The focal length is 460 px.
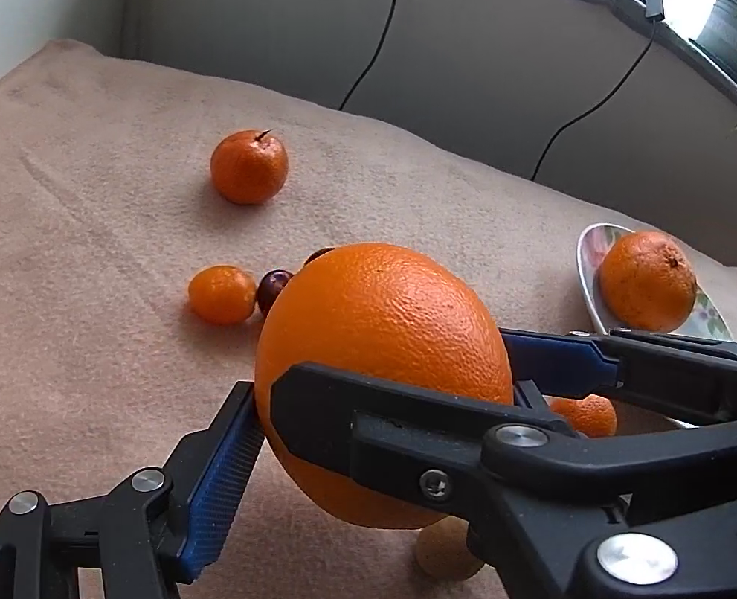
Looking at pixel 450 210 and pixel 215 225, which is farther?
pixel 450 210

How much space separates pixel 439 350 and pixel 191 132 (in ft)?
0.743

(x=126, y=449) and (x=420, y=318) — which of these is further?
(x=126, y=449)

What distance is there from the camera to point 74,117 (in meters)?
0.218

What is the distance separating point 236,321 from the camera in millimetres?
180

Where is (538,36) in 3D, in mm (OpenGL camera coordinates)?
(172, 267, -388)

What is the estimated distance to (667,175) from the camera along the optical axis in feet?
1.713

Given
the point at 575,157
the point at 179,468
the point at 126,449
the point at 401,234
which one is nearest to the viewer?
the point at 179,468

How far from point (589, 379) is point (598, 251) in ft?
0.666

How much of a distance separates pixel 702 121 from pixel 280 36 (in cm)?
53.6

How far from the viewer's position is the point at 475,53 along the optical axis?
405 mm

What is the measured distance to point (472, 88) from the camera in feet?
1.429

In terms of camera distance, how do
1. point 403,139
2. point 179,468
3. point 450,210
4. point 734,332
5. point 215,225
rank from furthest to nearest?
point 734,332
point 403,139
point 450,210
point 215,225
point 179,468

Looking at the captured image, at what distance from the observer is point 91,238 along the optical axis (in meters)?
0.181

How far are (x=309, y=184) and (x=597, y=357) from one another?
0.190 m

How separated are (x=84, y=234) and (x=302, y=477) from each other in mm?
160

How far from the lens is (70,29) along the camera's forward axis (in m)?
0.273

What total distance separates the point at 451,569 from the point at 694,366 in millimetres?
101

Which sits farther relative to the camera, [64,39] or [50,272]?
[64,39]

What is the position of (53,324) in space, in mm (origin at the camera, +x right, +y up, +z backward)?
(-125, -12, -151)

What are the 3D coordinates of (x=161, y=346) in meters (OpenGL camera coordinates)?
(-0.081, -0.019, -0.166)

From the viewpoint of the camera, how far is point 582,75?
1.376 feet

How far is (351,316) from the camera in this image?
0.310 feet
